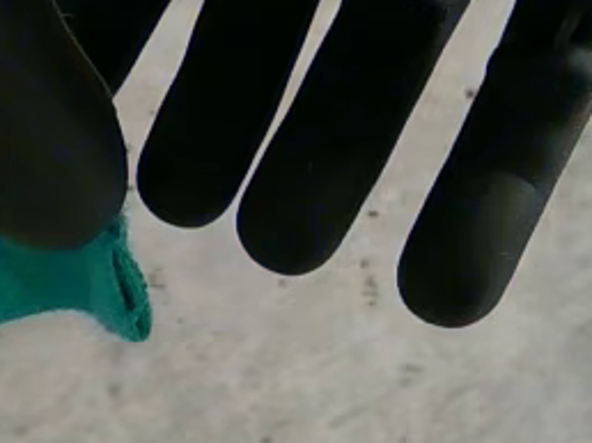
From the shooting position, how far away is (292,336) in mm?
649

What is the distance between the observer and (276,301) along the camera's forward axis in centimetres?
64.5

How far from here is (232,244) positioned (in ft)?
2.07

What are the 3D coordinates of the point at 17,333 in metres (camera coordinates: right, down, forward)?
(-0.175, 0.070, 0.548)

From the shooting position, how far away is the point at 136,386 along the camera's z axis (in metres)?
0.58

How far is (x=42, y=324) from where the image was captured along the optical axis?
55.7 cm

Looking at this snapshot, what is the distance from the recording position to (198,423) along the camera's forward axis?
1.987 feet

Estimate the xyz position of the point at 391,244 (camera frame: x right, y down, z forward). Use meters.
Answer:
(0.070, 0.018, 0.700)

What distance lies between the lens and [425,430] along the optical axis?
700 millimetres

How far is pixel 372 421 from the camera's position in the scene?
67.7 centimetres

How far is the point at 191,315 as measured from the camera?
61.1 cm

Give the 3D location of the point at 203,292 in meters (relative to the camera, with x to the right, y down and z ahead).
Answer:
(-0.064, 0.049, 0.616)
